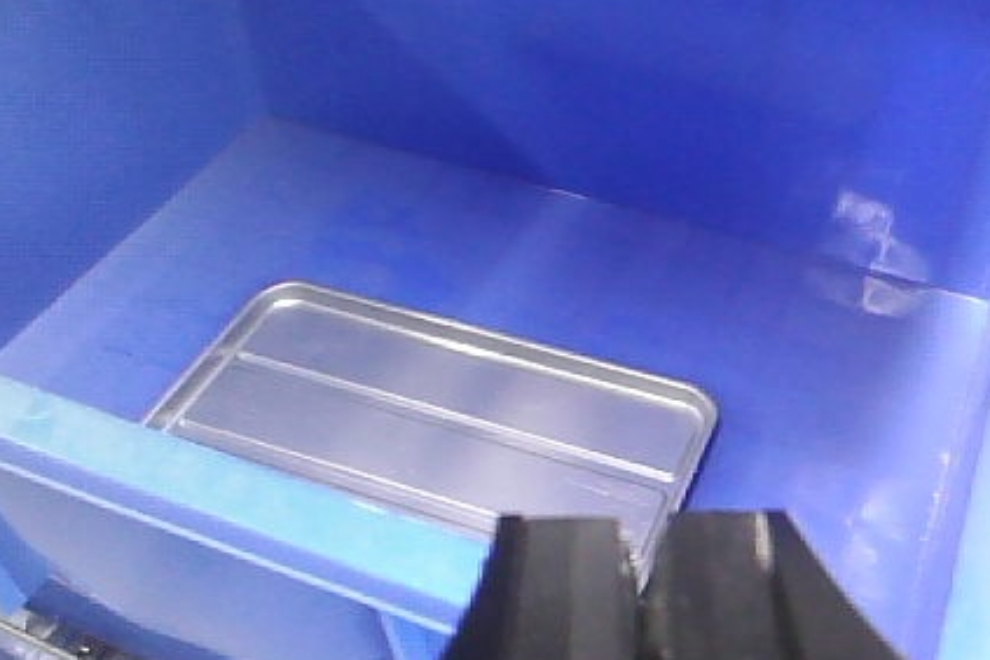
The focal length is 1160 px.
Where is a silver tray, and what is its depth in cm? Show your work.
Position in the image: (431, 420)
Opposite edges: (202, 356), (689, 486)
Size in pixels = √((689 − 202)² + (486 − 356)²) = 504 px
Real size ≈ 23.6 cm
Distance from the camera = focal length × real size / size in pixels = 1160 × 23.6 / 504 = 54.3 cm
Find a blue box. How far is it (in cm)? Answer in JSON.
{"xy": [654, 80], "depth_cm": 55.5}
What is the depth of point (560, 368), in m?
0.539
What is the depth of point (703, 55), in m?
0.526
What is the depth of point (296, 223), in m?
0.615
